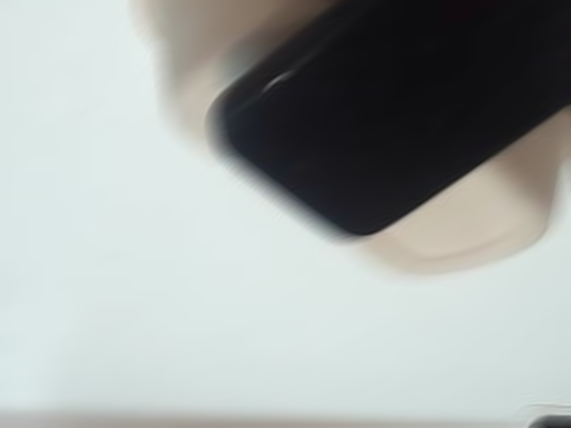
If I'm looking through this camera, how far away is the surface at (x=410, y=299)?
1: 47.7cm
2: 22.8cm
1: 47.7cm
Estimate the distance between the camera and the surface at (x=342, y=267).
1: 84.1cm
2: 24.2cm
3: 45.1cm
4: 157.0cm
3: 45.1cm
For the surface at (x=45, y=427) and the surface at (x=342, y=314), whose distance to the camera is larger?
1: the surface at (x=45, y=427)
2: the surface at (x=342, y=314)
1: the surface at (x=45, y=427)
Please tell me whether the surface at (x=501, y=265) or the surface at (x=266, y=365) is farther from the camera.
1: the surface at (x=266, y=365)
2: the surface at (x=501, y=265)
1: the surface at (x=266, y=365)
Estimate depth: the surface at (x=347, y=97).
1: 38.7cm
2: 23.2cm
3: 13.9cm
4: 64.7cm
2: 23.2cm
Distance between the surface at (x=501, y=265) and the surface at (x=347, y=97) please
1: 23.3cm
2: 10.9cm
1: 23.3cm
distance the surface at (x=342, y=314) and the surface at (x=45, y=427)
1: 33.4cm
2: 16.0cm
1: 33.4cm
